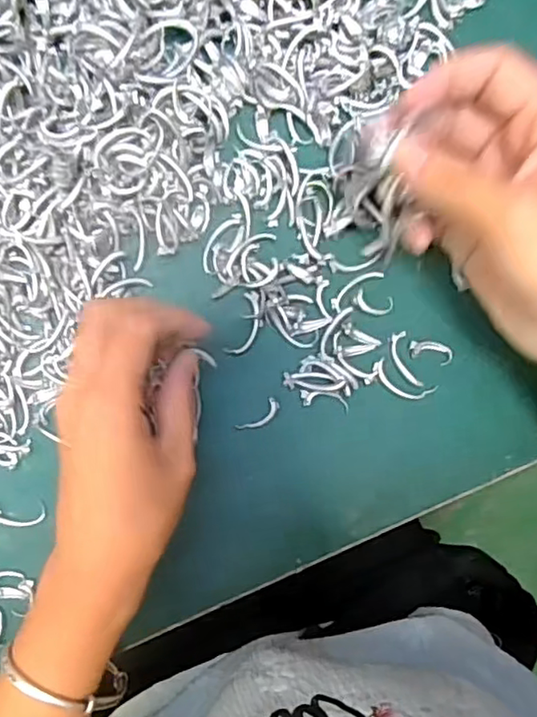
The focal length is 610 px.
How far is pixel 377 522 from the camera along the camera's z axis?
12.40 inches

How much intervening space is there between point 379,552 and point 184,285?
267 mm

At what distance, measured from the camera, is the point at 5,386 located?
1.026 ft

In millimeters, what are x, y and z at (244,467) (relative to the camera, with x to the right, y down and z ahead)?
(-13, 63, 318)

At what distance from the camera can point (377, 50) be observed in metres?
0.348

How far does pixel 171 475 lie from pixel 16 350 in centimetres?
12.1

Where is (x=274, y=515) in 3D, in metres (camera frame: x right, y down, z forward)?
(0.003, 0.088, 0.315)

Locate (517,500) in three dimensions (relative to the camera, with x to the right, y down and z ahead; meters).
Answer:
(0.437, 0.267, 1.069)

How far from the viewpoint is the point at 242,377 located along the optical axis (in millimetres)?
322

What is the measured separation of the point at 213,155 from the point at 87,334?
0.124 m

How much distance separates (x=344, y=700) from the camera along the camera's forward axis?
247 mm

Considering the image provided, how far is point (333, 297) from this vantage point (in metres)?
0.331

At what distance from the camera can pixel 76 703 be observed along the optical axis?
0.234 meters

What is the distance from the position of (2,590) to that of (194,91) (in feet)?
0.867

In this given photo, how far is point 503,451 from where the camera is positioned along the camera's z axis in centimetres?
32.6

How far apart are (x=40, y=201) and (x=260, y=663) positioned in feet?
0.863

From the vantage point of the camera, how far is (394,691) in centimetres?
24.8

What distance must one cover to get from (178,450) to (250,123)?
172 millimetres
